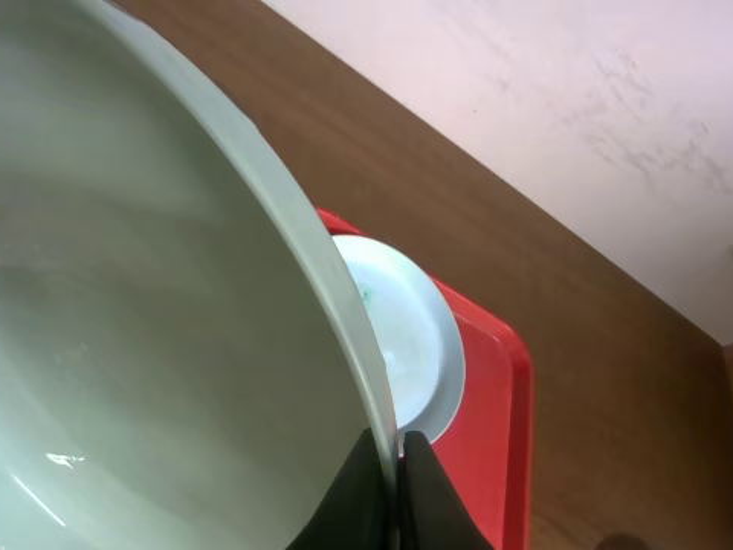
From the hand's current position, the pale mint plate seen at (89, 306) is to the left.
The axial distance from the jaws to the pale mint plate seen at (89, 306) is 3.2 centimeters.
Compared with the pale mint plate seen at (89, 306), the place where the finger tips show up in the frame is lower.
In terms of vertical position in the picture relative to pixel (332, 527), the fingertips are further up.
